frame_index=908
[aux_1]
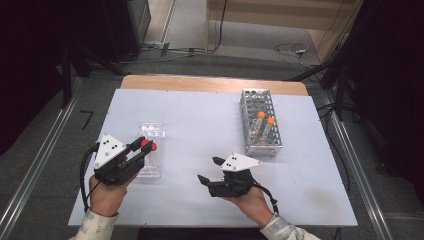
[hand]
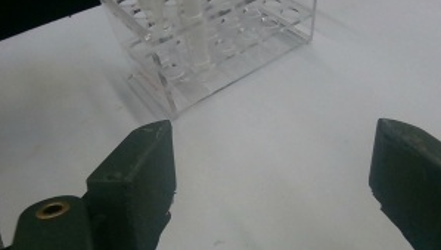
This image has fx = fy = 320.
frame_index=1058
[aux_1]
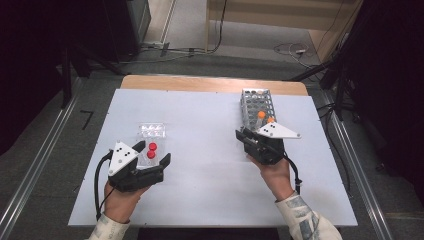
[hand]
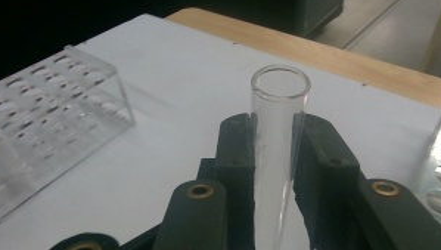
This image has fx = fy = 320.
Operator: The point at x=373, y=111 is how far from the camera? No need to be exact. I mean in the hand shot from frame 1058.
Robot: 34 cm from the camera.
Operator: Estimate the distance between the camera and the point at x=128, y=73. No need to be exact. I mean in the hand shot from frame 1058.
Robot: I'd estimate 44 cm.
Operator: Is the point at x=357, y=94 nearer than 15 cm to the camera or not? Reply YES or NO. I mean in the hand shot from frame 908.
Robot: NO.
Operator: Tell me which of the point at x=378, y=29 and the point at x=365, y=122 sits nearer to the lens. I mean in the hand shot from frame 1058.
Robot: Looks like the point at x=365, y=122.
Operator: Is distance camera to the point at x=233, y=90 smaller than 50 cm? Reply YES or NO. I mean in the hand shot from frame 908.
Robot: YES.
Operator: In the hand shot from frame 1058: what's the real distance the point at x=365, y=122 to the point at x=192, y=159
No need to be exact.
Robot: I get 19 cm.
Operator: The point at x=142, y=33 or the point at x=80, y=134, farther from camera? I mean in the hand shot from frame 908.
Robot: The point at x=80, y=134, by depth.
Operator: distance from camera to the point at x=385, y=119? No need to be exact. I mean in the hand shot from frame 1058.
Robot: I'd say 33 cm.
